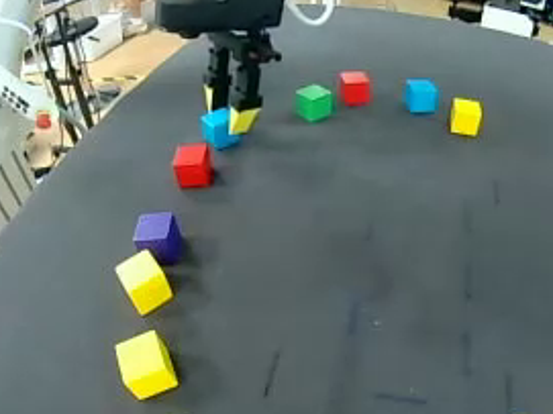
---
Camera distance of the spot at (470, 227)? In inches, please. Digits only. 13.9
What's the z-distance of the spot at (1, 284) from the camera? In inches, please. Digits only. 14.2
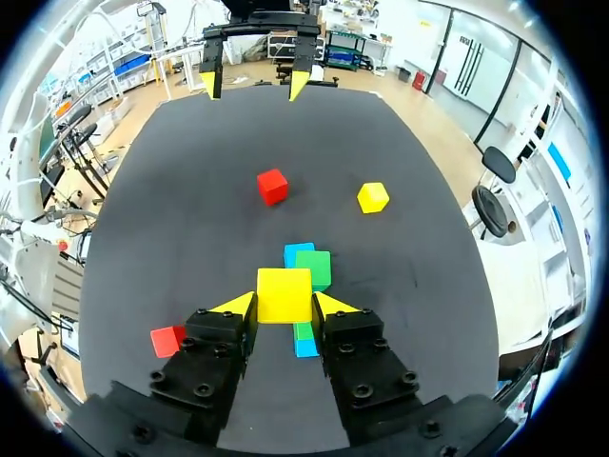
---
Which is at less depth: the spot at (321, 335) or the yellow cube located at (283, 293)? spot at (321, 335)
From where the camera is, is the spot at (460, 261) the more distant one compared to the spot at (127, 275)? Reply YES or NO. YES
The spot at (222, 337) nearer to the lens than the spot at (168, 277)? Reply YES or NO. YES
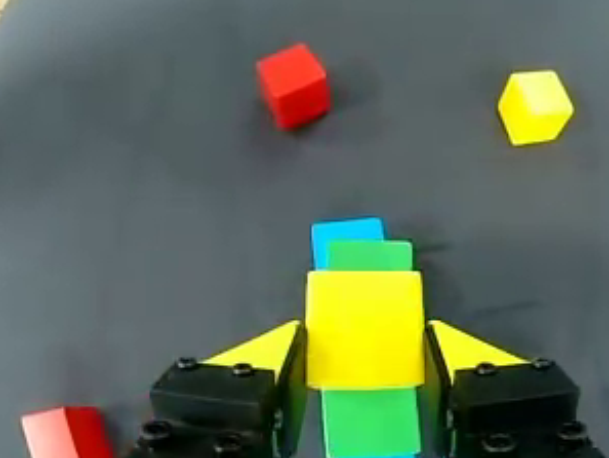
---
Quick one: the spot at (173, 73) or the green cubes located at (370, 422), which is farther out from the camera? spot at (173, 73)
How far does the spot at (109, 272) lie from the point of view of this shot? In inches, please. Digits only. 8.7
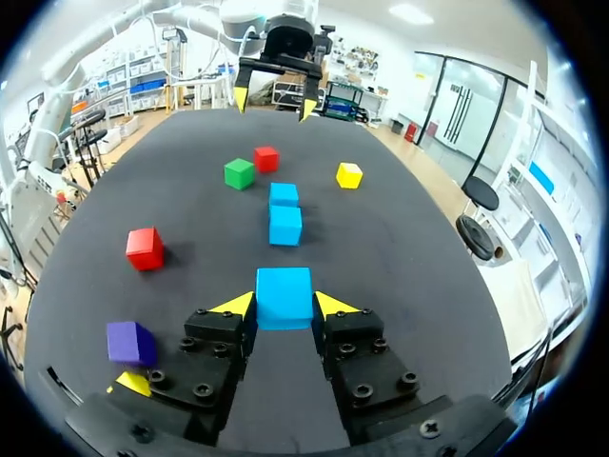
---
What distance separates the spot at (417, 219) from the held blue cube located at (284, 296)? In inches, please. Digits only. 11.7
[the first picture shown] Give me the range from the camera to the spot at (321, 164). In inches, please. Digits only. 17.0
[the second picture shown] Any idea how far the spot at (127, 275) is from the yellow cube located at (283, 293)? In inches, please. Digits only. 9.4
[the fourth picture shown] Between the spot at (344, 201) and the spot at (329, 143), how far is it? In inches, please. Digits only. 8.8
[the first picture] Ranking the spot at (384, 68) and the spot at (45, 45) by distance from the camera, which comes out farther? spot at (45, 45)
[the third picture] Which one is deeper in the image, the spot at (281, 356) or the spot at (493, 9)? spot at (493, 9)
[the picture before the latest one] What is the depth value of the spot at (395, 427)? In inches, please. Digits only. 4.9
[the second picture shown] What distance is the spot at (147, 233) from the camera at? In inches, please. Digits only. 9.1
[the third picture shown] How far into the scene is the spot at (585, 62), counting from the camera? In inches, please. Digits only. 9.5
